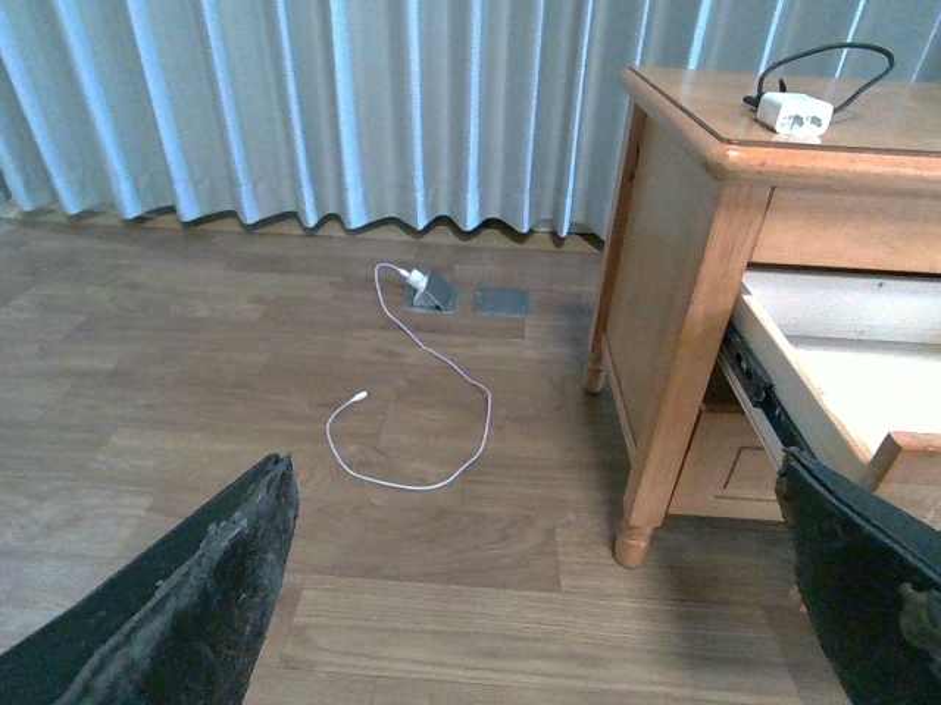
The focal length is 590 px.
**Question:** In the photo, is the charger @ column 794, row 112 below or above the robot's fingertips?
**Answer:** Above

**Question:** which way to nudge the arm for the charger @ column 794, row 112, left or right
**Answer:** Right

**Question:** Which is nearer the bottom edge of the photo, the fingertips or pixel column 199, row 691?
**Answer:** Pixel column 199, row 691

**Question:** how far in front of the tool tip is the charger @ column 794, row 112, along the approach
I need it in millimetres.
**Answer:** 383 millimetres

